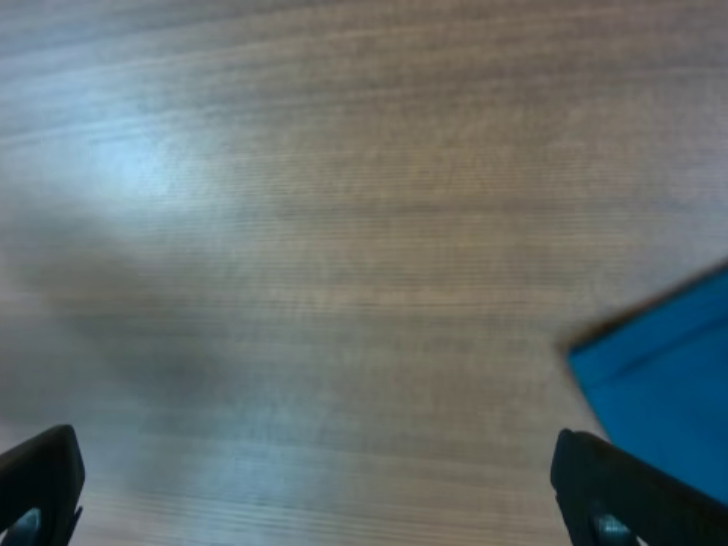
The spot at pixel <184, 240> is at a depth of 27 centimeters.
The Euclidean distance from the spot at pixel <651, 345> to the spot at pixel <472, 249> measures 9 centimeters.
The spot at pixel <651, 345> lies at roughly 24 centimeters from the camera.
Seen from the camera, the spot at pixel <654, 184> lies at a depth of 23 centimeters.
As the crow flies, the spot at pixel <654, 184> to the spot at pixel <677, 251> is 3 centimeters.
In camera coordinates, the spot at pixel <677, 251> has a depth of 23 centimeters.
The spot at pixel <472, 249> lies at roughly 25 centimeters from the camera.
